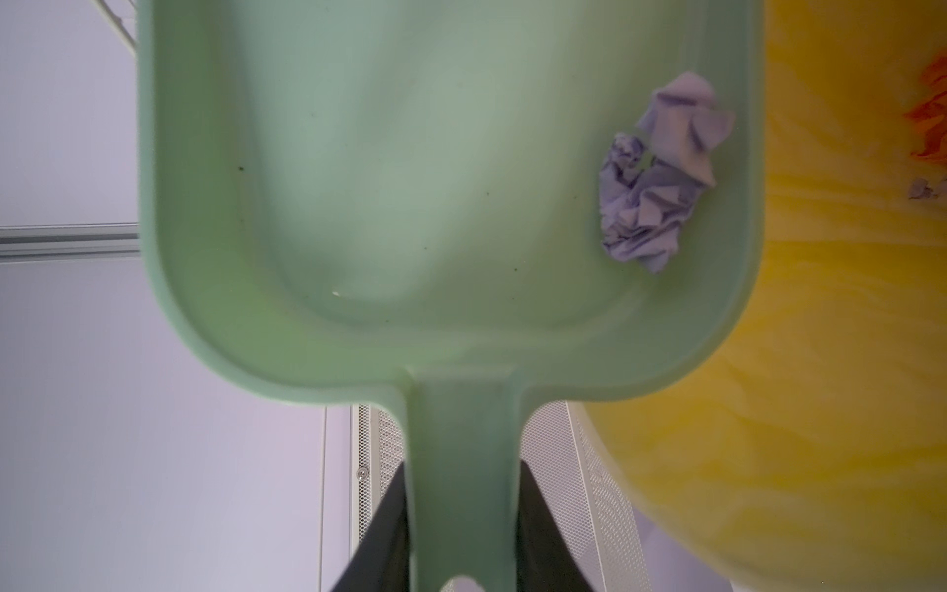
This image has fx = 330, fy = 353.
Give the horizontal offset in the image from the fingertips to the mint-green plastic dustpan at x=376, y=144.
Left by 2.4 centimetres.
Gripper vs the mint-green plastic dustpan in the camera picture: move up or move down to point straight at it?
Up.
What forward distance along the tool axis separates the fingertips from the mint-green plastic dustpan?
4.0 centimetres.
